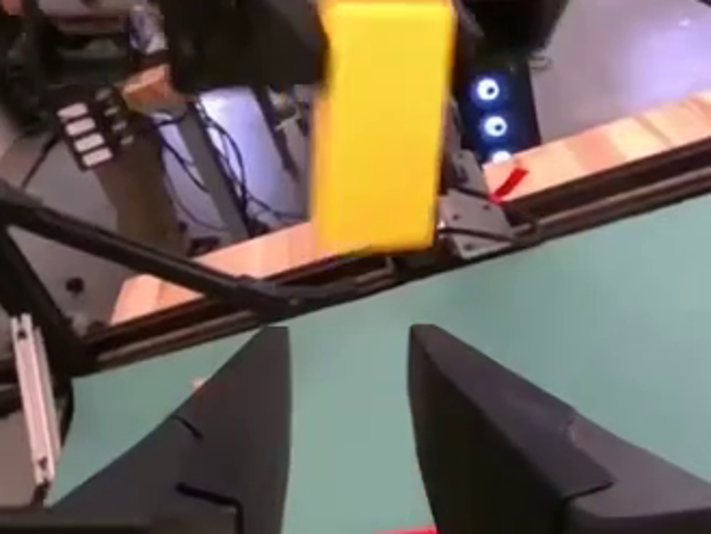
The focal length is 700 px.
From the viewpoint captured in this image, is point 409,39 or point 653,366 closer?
point 409,39

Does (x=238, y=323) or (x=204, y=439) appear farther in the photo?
(x=238, y=323)

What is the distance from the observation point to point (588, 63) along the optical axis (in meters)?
3.01

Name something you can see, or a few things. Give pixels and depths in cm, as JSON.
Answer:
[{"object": "yellow block", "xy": [383, 115], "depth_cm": 16.5}]

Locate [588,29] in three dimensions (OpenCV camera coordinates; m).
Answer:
(1.071, -1.099, 3.312)

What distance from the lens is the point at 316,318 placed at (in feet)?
2.21

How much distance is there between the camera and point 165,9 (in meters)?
0.20

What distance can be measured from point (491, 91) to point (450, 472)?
2222 millimetres

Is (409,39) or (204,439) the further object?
(409,39)

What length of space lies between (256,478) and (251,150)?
7.100 ft

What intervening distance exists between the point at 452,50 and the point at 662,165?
582 millimetres

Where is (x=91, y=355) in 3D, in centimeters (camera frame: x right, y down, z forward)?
(-27.4, 9.2, 71.3)

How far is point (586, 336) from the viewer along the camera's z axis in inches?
21.67

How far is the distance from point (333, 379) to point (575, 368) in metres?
0.19

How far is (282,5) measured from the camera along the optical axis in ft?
0.56

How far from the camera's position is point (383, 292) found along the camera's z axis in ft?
2.21

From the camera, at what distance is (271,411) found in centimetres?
7.8

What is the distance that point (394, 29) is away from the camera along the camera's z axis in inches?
6.18
